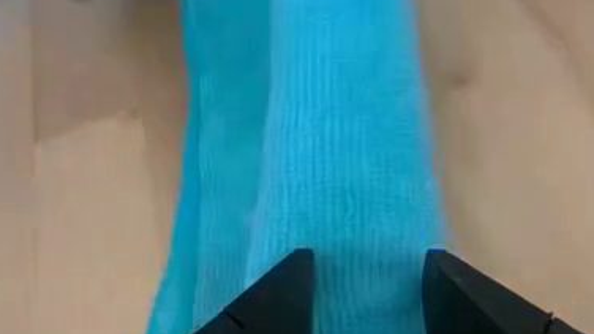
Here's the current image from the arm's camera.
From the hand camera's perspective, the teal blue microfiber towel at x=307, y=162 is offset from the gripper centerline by 1.9 cm up.
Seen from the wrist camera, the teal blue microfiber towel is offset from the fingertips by 1.4 cm left.
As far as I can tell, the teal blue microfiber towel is 12.5 cm from the camera.
